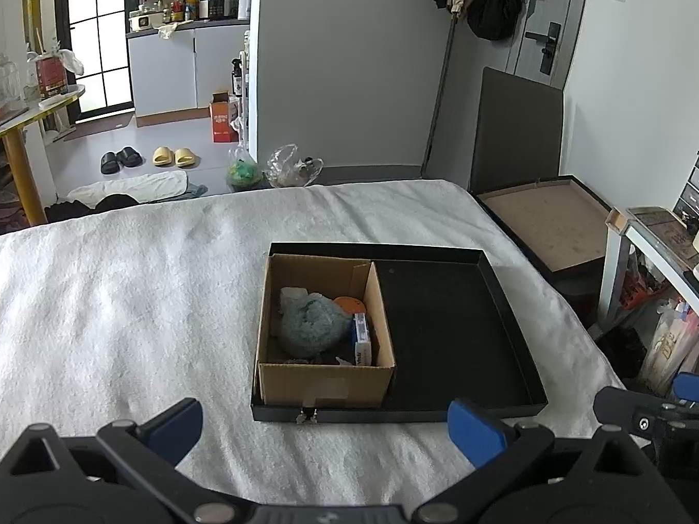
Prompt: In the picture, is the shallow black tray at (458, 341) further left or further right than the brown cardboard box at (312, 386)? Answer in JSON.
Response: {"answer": "right"}

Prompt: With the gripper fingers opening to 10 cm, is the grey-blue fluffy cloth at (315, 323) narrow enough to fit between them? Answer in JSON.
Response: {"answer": true}

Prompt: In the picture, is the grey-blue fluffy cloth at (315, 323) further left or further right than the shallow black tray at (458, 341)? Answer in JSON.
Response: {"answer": "left"}

